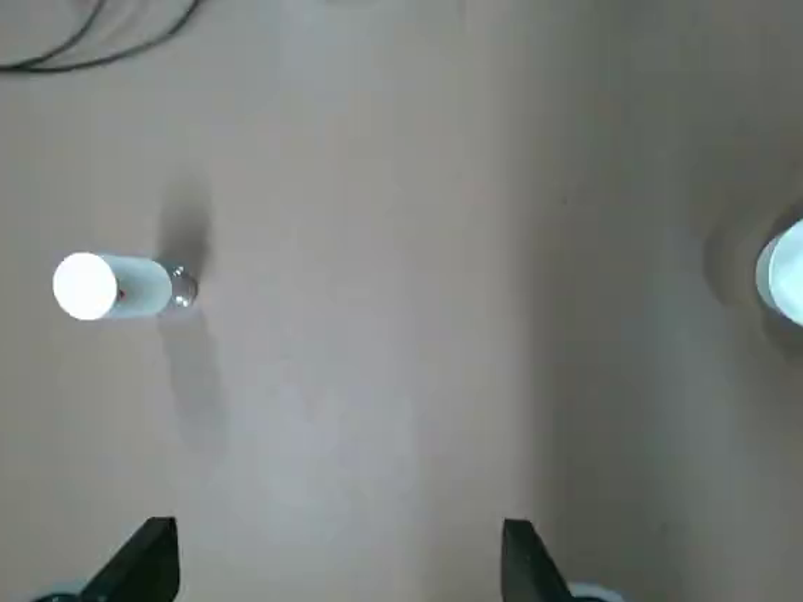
The round white cap at x=84, y=284 lies to the gripper's left.
In the eye-in-hand camera, the up/down gap between the gripper's aim and the round white cap at x=84, y=284 is 2.6 in up.
Only counting the approach direction, the round white cap at x=84, y=284 is forward of the fingertip plane by 13.1 in.
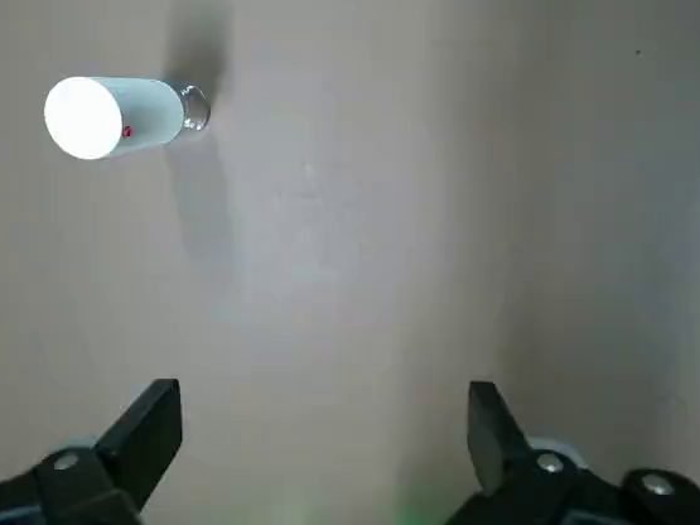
The round white cap lies to the gripper's left.
In the eye-in-hand camera, the up/down gap between the gripper's aim and the round white cap is 4.3 in up.
Only counting the approach direction, the round white cap is forward of the fingertip plane by 8.1 in.
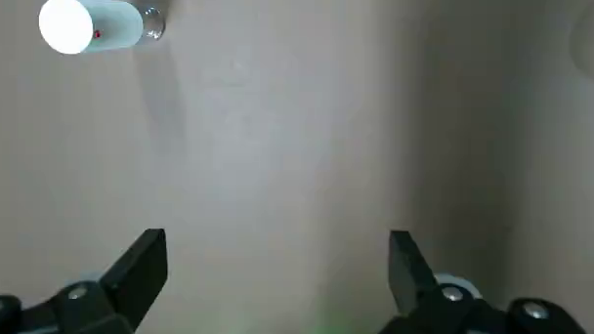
The round white cap lies to the gripper's left.
In the eye-in-hand camera, the up/down gap between the gripper's aim and the round white cap is 4.5 in up.
Only counting the approach direction, the round white cap is forward of the fingertip plane by 9.5 in.
